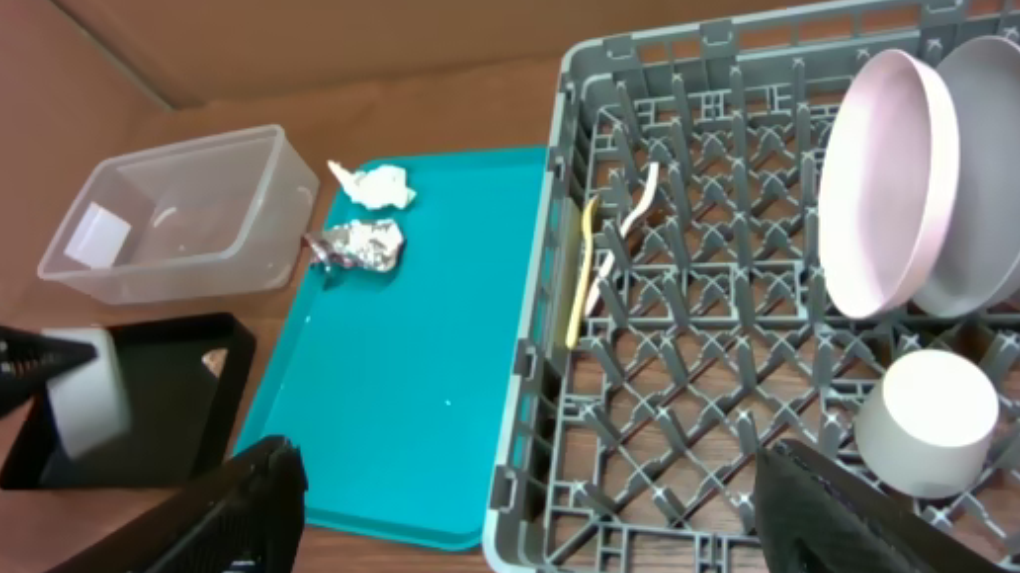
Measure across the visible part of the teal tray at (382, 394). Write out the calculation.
Real size ≈ 41.4 cm
Opposite edges: (352, 531), (418, 157)
Size in pixels = sqrt((418 - 352)^2 + (531 - 157)^2) = 380 px
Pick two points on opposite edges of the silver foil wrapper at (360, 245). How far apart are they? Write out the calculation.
Real size ≈ 10.1 cm
Opposite edges: (309, 245), (402, 245)
Size in pixels = 402 - 309 = 93 px
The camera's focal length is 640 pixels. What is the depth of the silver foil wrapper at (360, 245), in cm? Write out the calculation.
Distance from the camera = focal length * real size / size in pixels = 640 * 10.1 / 93 = 69.5 cm
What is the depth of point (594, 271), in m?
0.59
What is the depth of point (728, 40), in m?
0.61
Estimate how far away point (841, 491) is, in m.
0.07
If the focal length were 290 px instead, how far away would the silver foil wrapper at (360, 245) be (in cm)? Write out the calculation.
Distance from the camera = focal length * real size / size in pixels = 290 * 10.1 / 93 = 31.5 cm
